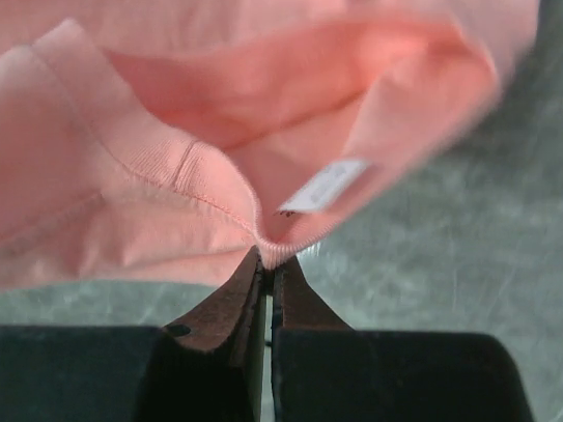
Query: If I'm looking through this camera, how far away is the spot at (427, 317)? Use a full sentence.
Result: The spot at (427, 317) has a depth from the camera of 309 millimetres.
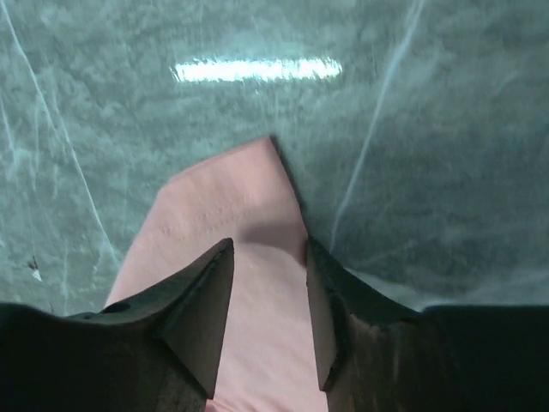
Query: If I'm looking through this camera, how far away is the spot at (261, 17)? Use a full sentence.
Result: The spot at (261, 17) has a depth from the camera of 121 millimetres.
